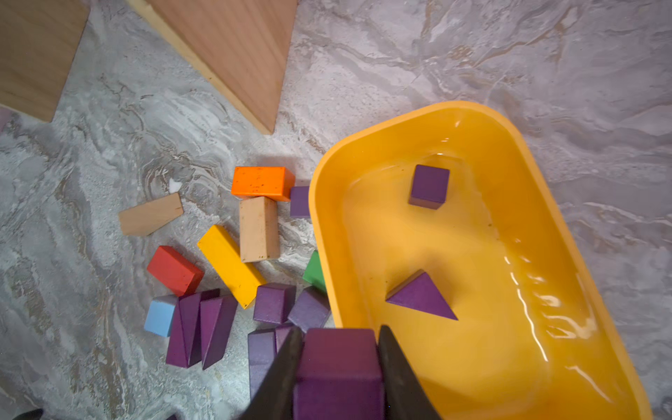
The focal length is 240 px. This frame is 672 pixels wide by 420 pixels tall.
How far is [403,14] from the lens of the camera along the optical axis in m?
0.281

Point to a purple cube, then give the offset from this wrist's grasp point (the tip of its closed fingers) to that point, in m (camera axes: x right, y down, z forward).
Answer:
(429, 186), offset (0.081, -0.066, 0.112)

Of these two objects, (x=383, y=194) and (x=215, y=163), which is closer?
(x=383, y=194)

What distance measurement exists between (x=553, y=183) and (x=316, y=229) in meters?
0.220

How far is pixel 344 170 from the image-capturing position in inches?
8.74

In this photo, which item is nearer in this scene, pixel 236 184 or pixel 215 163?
pixel 236 184

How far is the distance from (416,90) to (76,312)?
0.484 meters

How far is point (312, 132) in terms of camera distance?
27.7 centimetres

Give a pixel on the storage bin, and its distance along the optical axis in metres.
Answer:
[322, 217], 0.197 metres

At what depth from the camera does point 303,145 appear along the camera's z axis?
0.276 m

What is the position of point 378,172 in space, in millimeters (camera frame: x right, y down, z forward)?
(44, -33, 244)

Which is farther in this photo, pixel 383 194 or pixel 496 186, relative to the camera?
pixel 383 194

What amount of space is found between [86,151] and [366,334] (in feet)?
1.553

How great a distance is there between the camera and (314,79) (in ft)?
0.950

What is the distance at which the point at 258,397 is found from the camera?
6.2cm

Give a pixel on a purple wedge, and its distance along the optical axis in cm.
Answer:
[423,298], 19.2 cm

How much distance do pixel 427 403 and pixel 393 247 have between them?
0.175 meters

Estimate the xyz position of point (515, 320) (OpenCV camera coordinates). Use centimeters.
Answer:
(15.1, 9.1, 20.0)

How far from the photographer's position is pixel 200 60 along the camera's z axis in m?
0.175

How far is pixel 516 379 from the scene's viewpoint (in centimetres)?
19.3
